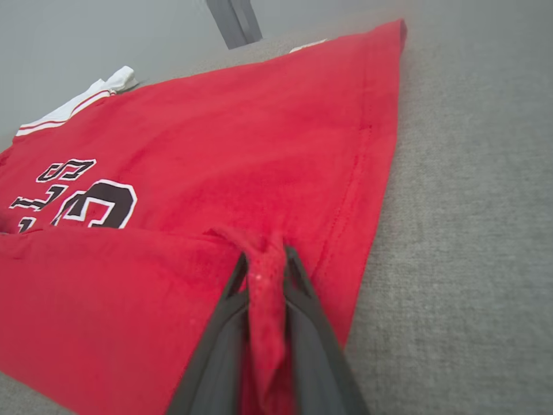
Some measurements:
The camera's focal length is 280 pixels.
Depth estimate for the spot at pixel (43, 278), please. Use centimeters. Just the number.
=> 14.3
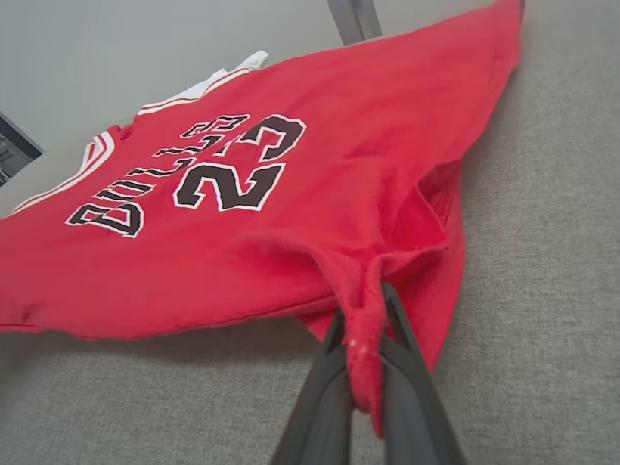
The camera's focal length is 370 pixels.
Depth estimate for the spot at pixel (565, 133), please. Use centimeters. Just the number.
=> 17.0
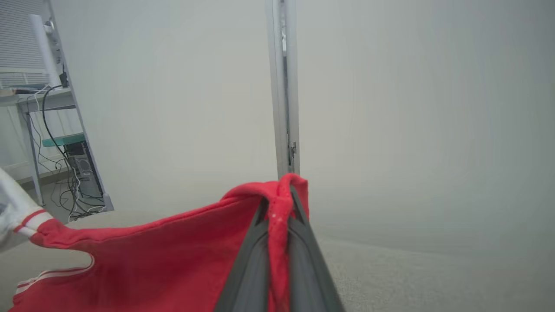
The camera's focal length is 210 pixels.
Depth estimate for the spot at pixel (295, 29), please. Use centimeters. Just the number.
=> 55.1
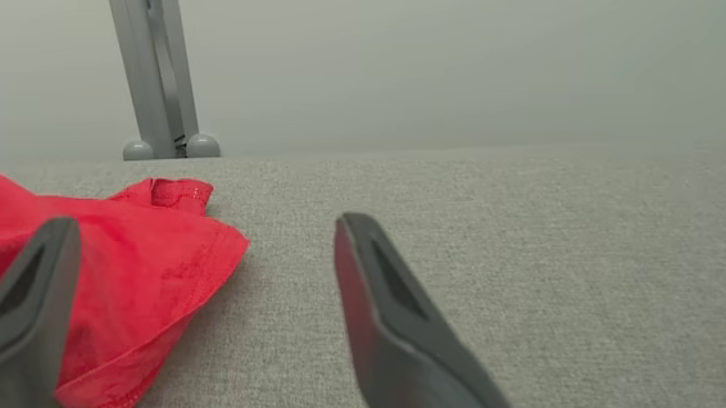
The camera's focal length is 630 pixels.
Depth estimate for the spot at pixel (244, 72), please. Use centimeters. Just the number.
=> 68.3
